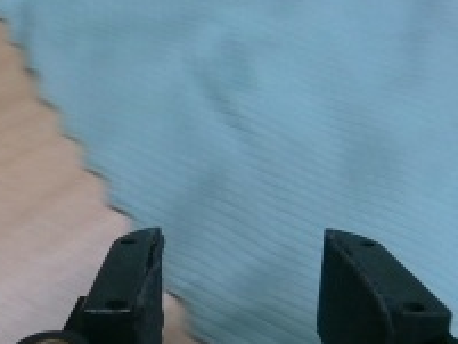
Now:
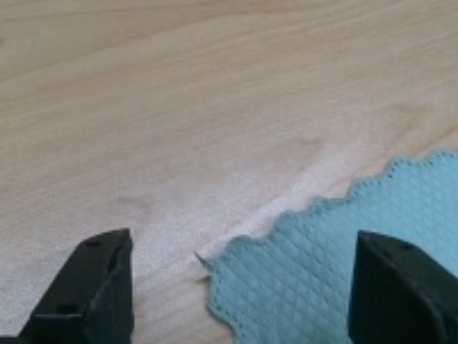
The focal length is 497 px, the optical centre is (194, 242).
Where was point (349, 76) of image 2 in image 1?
out of view
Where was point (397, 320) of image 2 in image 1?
on the gripper
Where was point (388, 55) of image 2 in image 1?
out of view
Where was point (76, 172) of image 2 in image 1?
out of view
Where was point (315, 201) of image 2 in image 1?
out of view
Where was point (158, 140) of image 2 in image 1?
out of view
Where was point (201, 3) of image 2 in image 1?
out of view
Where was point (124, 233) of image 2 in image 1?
on the gripper
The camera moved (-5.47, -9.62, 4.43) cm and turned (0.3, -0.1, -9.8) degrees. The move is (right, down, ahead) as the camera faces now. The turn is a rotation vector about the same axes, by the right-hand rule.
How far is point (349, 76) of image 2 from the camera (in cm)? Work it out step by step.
Same point in image 1: out of view, so can't triangulate
Depth ≈ 14.7 cm
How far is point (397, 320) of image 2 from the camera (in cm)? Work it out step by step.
Same point in image 1: it moves with the camera, so can't triangulate
Depth ≈ 7.8 cm
